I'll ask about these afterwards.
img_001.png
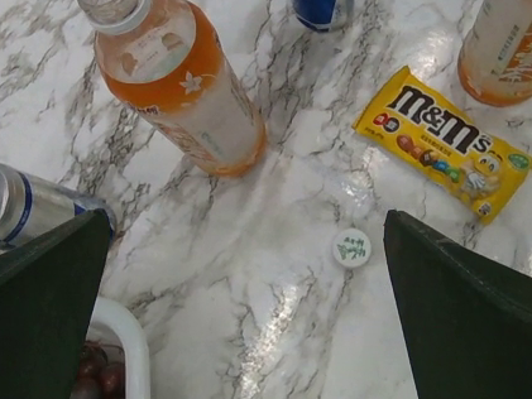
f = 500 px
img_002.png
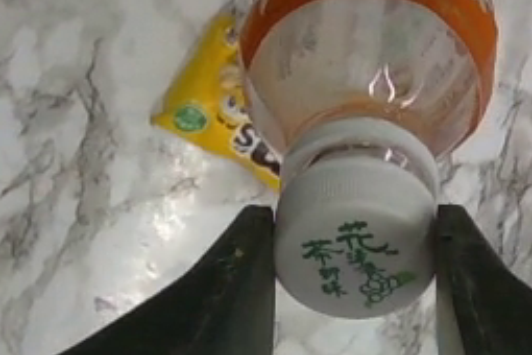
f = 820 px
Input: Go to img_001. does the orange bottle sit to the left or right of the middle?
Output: left
